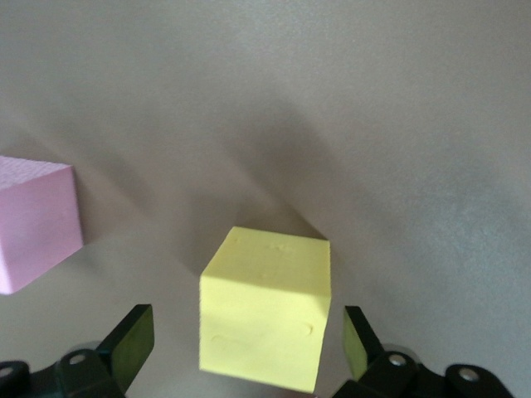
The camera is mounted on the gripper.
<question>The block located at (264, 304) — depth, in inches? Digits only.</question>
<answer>6.0</answer>
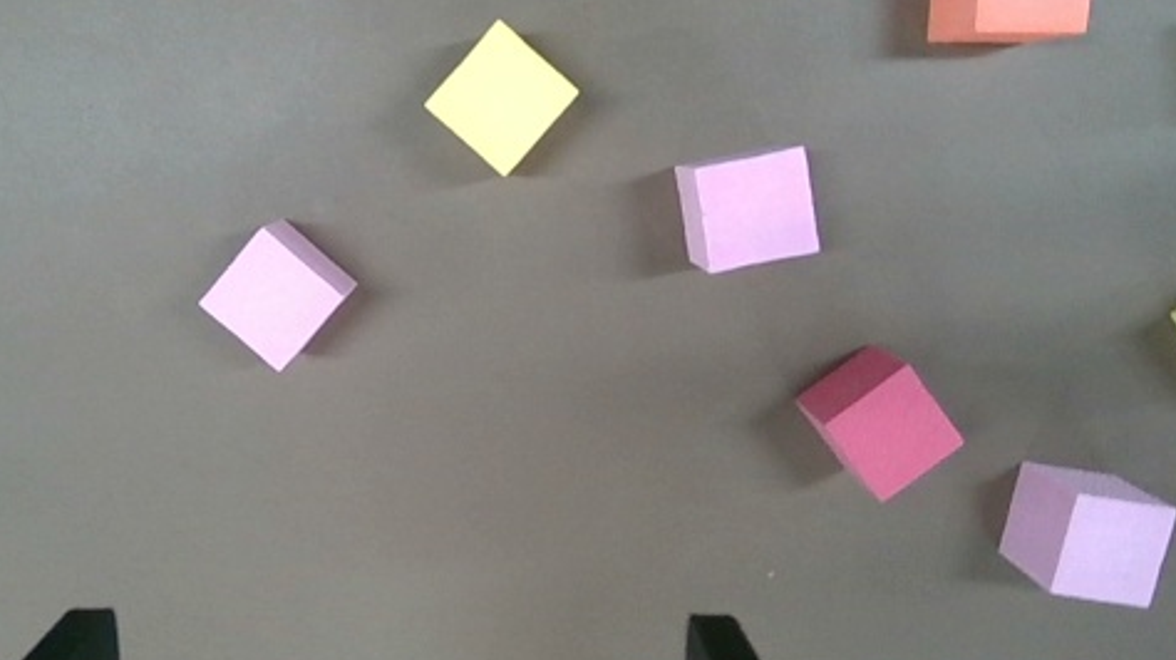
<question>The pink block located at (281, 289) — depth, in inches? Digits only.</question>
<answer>21.7</answer>
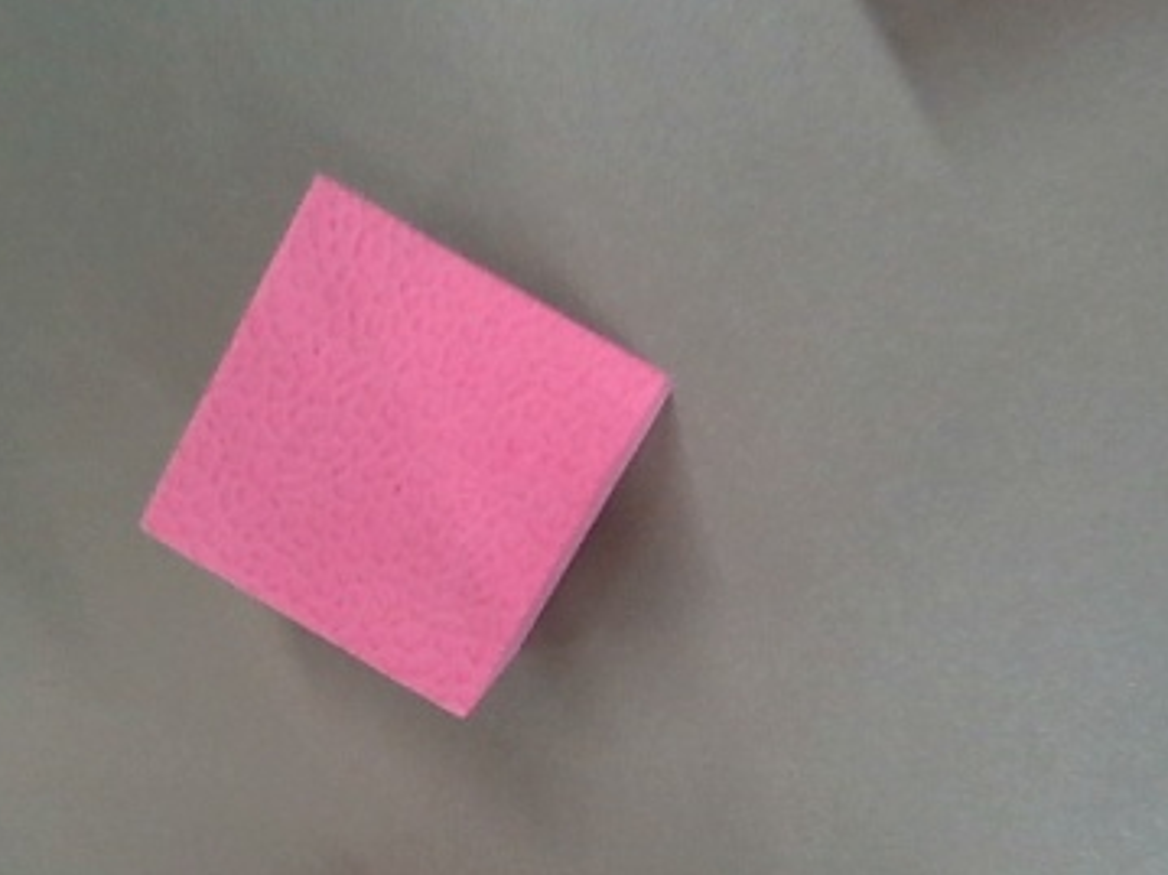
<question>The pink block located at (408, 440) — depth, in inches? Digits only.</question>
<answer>7.3</answer>
